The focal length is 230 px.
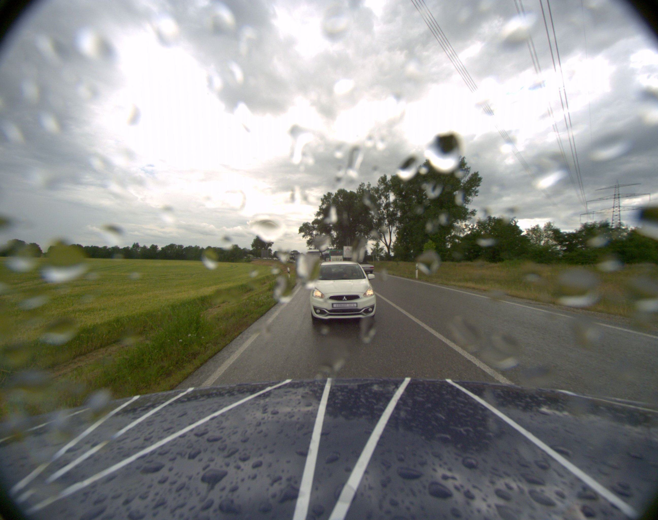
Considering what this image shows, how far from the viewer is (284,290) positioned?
1212cm

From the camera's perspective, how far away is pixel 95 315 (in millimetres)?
8652

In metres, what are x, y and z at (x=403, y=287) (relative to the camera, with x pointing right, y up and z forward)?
(4.08, -1.37, 12.92)

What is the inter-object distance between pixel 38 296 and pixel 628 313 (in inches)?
1021

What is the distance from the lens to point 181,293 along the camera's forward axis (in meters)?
14.6

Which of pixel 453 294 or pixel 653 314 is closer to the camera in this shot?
pixel 653 314

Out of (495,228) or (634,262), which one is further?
(495,228)

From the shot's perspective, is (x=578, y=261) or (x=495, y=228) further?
(x=495, y=228)

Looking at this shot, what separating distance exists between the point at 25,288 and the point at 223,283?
1302cm

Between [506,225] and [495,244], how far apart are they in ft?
15.6

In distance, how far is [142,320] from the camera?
25.2 ft

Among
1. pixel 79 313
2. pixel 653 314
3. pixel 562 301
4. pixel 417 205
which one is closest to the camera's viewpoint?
pixel 653 314

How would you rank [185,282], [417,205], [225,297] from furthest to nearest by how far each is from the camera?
1. [417,205]
2. [185,282]
3. [225,297]

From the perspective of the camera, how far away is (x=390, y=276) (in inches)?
792

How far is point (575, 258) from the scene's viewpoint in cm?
3167

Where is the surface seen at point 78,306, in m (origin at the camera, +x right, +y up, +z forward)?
(-11.39, -1.99, 10.44)

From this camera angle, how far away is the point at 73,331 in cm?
635

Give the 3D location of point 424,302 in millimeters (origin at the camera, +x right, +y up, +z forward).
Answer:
(3427, -1450, 8387)

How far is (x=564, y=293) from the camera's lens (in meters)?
9.57

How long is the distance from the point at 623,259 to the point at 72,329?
4558 cm

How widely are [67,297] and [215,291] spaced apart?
7432 millimetres

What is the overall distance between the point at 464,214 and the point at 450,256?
1764 centimetres

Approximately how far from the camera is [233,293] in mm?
15271
